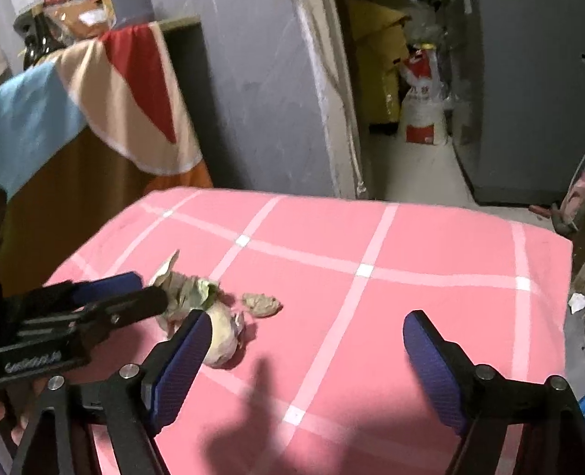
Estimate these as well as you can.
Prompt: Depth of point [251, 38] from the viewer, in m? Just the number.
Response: 0.436

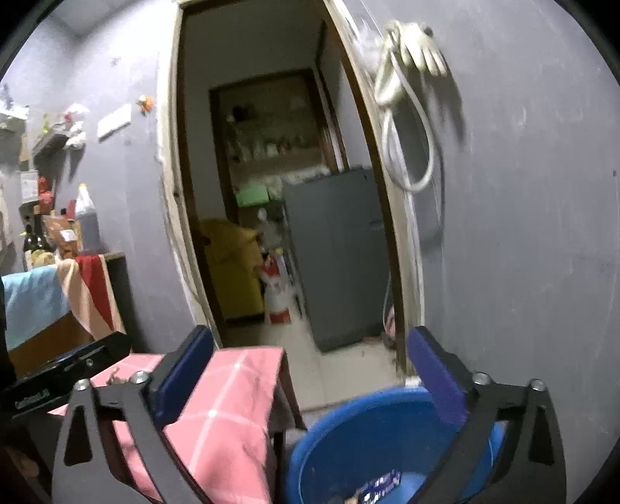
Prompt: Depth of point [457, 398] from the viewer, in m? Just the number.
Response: 0.060

